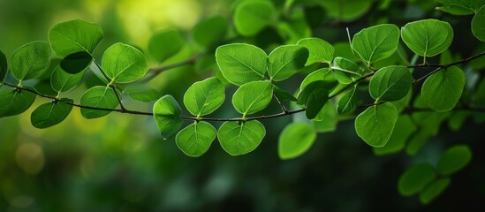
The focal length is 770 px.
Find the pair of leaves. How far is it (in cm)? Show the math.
Location: (257, 64)
Edge pixels: (217, 64), (306, 61)
Apparent span = √((306 − 217)² + (64 − 61)²) = 89 px
Physical span ≈ 4.9 cm
Depth = focal length × physical span ÷ apparent span = 770 × 4.9 ÷ 89 = 42.4 cm
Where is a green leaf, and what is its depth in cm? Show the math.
Location: (74, 37)
Edge pixels: (49, 41), (102, 34)
Apparent span = √((102 − 49)² + (41 − 34)²) = 53 px
Physical span ≈ 3.1 cm
Depth = focal length × physical span ÷ apparent span = 770 × 3.1 ÷ 53 = 45.0 cm
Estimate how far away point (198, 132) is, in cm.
43.9
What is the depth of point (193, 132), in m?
0.44
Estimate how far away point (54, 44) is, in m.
0.43
